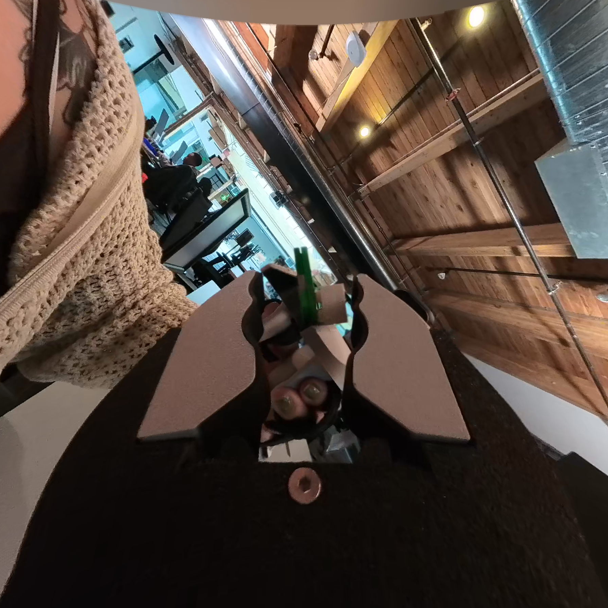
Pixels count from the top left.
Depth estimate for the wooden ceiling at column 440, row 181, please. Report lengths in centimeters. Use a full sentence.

The wooden ceiling at column 440, row 181 is at a depth of 343.9 centimeters.

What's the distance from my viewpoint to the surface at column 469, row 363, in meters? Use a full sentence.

From the lens, the surface at column 469, row 363 is about 0.080 meters away.

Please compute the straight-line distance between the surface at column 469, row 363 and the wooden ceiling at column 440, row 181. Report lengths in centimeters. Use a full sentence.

The distance from the surface at column 469, row 363 to the wooden ceiling at column 440, row 181 is 409.0 centimeters.

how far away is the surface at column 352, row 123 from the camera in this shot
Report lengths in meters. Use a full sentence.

The estimated depth of the surface at column 352, row 123 from the camera is 4.158 meters.

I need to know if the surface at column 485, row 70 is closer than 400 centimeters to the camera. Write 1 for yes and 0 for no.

1

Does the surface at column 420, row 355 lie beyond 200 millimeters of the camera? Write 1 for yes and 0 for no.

0

